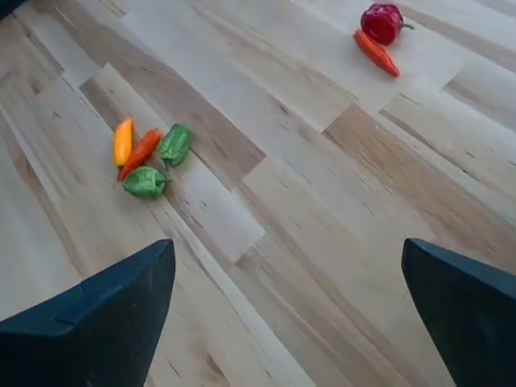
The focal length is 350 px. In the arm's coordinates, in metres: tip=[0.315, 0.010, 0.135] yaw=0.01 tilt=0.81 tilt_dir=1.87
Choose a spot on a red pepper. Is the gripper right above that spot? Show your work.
Red pepper: pixel (383, 25)
Where the gripper would land: (338, 304)
Offset right in the picture ~ 0.057 m
Offset up in the picture ~ 0.222 m
Picture right, in the arm's axes = (cos(yaw), sin(yaw)) = (cos(0.01), sin(0.01)) = (1.000, 0.010)
Picture up, in the arm's axes = (-sin(yaw), cos(yaw)) = (-0.010, 1.000)
Move = offset right * picture right + offset up * picture up = 0.057 * (1.000, 0.010) + 0.222 * (-0.010, 1.000) = (0.055, 0.223) m
Target = tip + move = (0.315, 0.010) + (0.055, 0.223) = (0.370, 0.233) m
Length of the move = sqrt(0.055**2 + 0.223**2) = 0.230 m
Lined up (within 0.02 m)? 0.230 >= 0.02, so no
